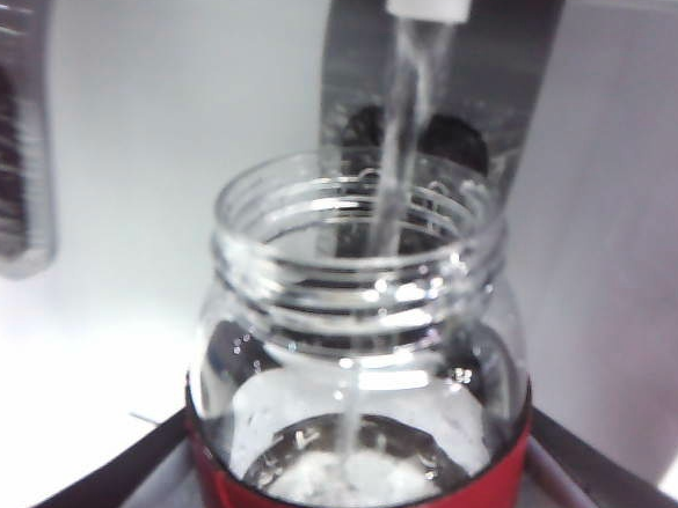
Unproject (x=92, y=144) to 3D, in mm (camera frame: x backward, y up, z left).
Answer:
(-146, 30, 67)

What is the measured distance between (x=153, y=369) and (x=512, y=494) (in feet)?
0.53

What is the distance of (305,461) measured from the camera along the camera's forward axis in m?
0.07

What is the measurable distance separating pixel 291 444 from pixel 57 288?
0.15 metres

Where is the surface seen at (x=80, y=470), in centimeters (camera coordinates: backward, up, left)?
(-22.6, -9.2, 11.0)

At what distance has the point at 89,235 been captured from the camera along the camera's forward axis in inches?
6.61

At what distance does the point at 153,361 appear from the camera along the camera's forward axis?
0.652 ft

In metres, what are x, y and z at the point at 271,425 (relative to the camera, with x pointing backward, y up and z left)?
(-0.078, -0.025, 0.010)

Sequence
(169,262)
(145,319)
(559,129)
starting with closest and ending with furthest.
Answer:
1. (559,129)
2. (169,262)
3. (145,319)

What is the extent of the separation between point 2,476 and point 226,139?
0.615 ft

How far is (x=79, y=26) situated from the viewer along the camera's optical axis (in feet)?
0.41

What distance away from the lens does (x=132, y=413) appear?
0.22 m

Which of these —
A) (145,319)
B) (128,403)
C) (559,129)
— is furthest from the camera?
(128,403)

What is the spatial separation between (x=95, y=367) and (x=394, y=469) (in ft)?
0.58

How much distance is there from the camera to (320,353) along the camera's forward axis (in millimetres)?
79

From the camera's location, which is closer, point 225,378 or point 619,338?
point 225,378

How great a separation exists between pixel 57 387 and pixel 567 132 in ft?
0.74

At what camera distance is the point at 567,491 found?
0.225 feet

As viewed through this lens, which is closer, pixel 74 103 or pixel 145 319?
pixel 74 103

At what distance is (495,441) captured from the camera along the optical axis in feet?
0.25

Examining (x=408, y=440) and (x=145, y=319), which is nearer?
(x=408, y=440)

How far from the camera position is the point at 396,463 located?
7.5 centimetres
